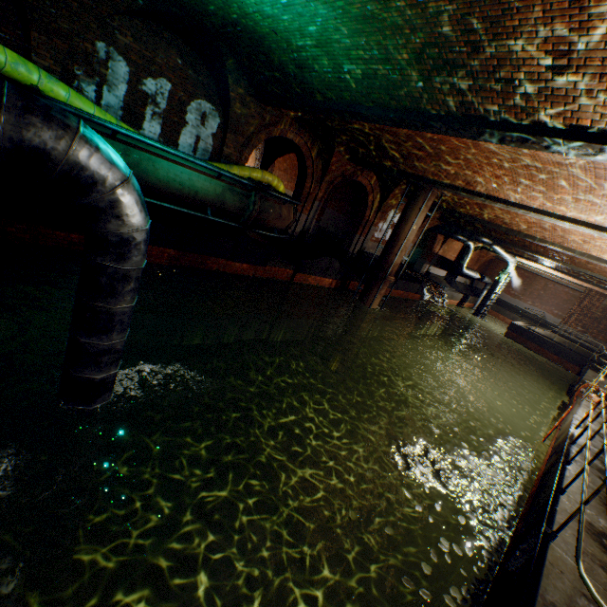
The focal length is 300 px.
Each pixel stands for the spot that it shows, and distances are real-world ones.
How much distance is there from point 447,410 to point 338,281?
10146mm

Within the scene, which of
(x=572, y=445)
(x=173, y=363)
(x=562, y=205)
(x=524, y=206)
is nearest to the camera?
(x=572, y=445)

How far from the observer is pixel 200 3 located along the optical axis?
597cm

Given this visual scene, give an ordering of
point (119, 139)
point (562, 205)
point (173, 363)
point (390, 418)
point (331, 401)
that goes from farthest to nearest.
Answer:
point (390, 418) → point (331, 401) → point (173, 363) → point (562, 205) → point (119, 139)

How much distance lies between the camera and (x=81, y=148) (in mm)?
2652

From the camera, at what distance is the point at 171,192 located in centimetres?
660

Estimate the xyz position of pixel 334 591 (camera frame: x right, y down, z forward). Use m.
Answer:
(0.67, 6.25, 6.59)

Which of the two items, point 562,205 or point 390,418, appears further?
point 390,418

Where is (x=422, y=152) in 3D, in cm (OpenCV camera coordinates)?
(356, -453, 909)

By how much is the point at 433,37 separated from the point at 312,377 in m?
12.5

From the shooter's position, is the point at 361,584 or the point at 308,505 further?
the point at 308,505

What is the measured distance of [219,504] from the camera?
769 cm

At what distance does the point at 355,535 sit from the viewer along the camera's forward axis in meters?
8.05

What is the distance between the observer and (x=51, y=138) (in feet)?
8.19

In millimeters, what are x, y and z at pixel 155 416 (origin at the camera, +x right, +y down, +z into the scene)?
(-4363, 3332, 8922)

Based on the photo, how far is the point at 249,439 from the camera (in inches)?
382

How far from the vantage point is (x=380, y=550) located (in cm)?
783

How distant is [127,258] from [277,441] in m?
8.79

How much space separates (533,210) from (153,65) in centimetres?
1139

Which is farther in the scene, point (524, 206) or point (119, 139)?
point (524, 206)

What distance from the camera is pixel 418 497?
10109 mm

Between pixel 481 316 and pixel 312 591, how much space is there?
25922 mm

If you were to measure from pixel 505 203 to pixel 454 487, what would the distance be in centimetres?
981
